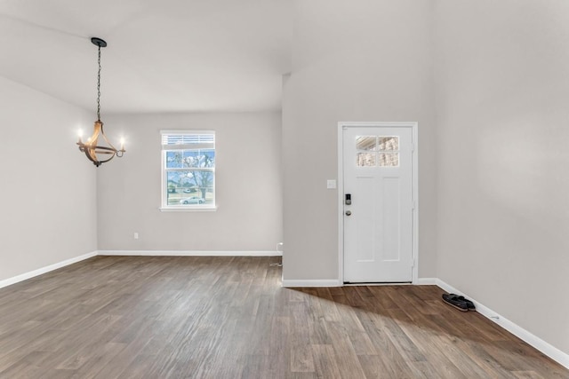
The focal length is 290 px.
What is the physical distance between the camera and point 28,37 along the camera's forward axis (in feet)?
9.21

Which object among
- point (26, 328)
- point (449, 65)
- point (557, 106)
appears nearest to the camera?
point (557, 106)

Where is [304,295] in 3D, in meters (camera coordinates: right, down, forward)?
(0.23, 1.22, 3.31)

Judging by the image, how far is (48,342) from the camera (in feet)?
7.54

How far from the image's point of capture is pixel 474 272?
9.57 feet

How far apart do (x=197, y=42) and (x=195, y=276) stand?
2.97 metres

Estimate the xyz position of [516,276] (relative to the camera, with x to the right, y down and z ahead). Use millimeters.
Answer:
(1919, 722, 2381)

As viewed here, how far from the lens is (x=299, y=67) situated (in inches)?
142

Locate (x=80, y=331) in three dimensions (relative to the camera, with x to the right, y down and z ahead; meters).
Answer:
(-1.75, 1.22, 2.47)

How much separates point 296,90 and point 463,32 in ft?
6.20

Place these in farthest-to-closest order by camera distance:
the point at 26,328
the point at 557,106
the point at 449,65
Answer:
the point at 449,65, the point at 26,328, the point at 557,106

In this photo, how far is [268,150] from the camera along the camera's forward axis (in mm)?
5363

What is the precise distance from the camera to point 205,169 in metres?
5.43

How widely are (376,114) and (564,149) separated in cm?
192

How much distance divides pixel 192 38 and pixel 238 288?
284 cm

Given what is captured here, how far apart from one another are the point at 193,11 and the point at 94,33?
1.04 meters

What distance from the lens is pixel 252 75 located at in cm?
374

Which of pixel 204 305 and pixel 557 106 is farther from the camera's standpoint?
pixel 204 305

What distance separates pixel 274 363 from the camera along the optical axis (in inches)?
78.2

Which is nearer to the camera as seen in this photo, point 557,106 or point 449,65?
point 557,106

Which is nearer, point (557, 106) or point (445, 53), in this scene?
point (557, 106)

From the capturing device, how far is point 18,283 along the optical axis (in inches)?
148

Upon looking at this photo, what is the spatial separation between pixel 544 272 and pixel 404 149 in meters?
1.93
